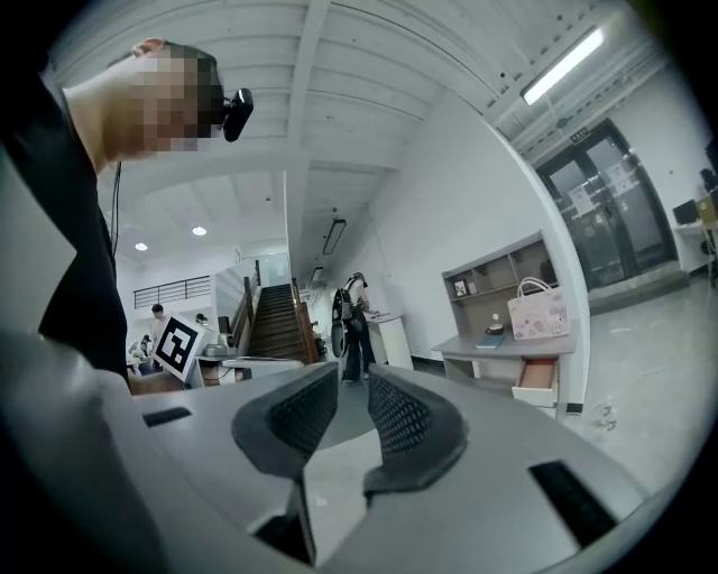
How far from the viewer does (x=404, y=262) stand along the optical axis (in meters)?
2.11

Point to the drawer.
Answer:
(540,379)

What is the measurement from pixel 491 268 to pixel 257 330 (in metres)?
4.73

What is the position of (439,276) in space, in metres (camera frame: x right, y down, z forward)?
(0.814, -0.055, 1.638)

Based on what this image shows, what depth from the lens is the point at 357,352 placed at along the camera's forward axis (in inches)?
87.34

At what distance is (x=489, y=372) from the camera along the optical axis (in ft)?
3.83

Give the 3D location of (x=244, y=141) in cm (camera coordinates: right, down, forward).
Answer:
(-106.2, -128.8, 110.2)

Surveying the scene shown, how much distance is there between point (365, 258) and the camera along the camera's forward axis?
10.084ft

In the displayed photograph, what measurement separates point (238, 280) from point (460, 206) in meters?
4.50

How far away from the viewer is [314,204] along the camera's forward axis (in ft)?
7.98

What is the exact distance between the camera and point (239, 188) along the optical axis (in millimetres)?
2013

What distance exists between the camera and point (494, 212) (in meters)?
1.02

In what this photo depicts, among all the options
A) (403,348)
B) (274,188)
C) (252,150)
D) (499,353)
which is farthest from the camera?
(274,188)

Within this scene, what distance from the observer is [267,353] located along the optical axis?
3374 mm

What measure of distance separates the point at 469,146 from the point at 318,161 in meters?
1.59

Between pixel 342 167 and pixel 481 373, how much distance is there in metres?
2.73

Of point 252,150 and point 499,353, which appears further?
point 252,150

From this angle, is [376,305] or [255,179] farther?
[376,305]
